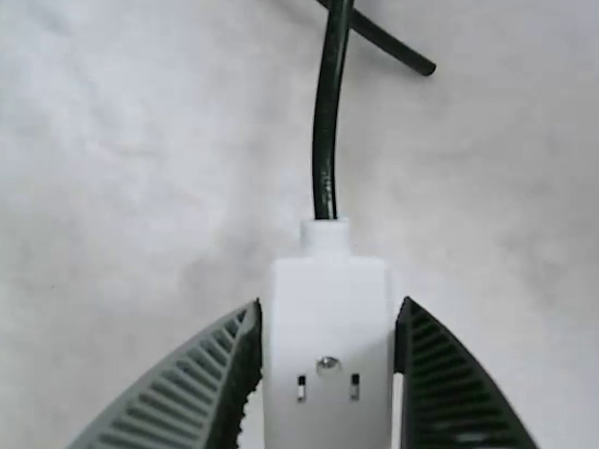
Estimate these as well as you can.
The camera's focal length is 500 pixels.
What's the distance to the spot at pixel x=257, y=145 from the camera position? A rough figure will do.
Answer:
0.14m
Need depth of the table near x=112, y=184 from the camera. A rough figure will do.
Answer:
0.14m
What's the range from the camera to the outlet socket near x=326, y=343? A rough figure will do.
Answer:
0.11m
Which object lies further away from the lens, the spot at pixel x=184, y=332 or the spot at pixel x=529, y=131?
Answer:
the spot at pixel x=184, y=332
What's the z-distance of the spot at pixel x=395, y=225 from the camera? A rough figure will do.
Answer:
0.15m
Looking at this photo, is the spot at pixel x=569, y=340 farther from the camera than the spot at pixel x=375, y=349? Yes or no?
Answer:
yes
